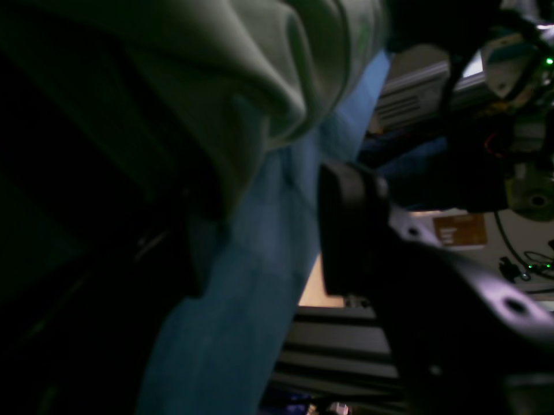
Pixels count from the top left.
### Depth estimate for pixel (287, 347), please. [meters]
Approx. 0.275 meters.

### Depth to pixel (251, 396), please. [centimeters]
Approx. 14.9 centimeters.

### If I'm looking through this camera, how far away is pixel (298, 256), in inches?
Approx. 7.8 inches.

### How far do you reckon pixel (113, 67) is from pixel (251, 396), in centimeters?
Approx. 14.7 centimeters.

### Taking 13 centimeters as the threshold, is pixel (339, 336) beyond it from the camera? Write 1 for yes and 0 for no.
1

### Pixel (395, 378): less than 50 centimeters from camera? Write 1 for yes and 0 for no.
1

